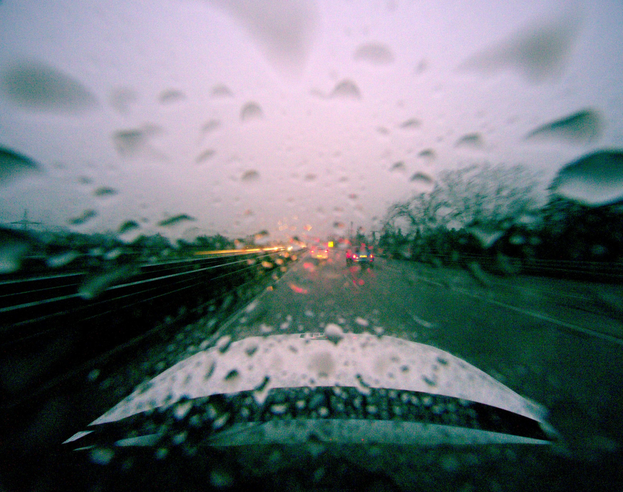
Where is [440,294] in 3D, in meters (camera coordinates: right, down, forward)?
(3.81, 1.51, 7.11)

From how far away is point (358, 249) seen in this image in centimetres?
1552

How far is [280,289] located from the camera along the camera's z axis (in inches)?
316

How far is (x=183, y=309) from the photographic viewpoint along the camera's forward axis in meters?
5.16

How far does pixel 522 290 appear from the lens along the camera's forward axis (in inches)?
304

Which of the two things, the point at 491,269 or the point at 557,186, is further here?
the point at 557,186

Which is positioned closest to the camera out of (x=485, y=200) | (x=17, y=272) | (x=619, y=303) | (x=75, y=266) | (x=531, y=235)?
(x=619, y=303)

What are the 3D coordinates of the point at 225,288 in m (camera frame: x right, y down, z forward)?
(-2.92, 1.38, 7.51)

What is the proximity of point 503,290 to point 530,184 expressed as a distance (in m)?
25.0

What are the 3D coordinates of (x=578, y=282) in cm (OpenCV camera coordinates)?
(1002, 144, 889)

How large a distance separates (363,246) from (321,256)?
7.06m

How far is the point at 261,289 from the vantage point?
27.1ft

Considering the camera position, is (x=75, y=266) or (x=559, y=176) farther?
(x=559, y=176)

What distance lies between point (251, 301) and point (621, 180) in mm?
47113

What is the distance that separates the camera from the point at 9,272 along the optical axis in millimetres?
12474

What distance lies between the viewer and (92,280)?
173 inches

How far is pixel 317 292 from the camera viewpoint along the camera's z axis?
7.56 metres

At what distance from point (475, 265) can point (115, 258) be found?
88.9 feet

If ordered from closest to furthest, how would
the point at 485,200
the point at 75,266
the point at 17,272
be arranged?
the point at 17,272, the point at 75,266, the point at 485,200

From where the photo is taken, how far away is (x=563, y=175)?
101ft

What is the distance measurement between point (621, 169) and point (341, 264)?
131 ft

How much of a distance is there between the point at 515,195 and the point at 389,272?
19272 millimetres

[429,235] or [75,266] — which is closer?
[75,266]
